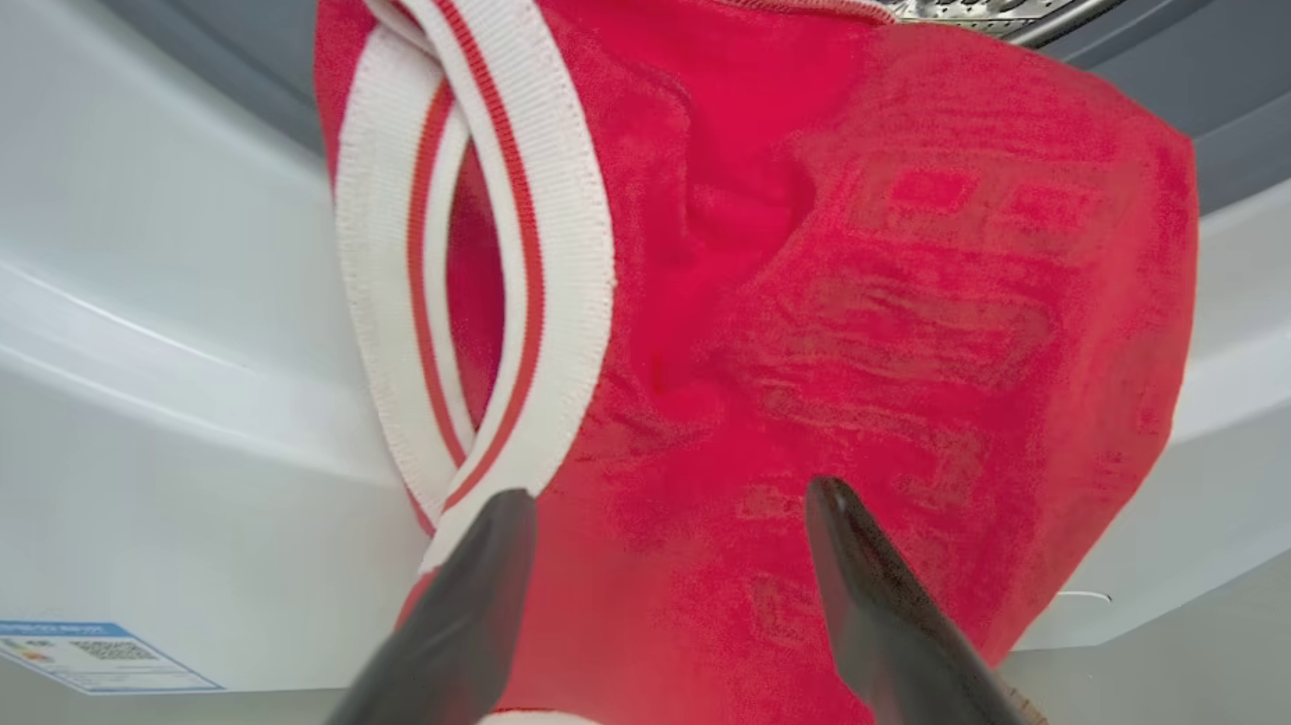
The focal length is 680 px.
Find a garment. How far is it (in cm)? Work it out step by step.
Location: (811, 247)
Endpoints: (373, 391), (1183, 368)
Span in pixels = sqrt((1183 - 373)**2 + (391 - 368)**2) = 810 px
Actual span ~ 18.1 cm
Depth = focal length * actual span / span in pixels = 680 * 18.1 / 810 = 15.2 cm
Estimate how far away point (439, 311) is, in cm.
14.0
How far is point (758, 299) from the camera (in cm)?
14.4
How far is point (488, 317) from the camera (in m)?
0.142
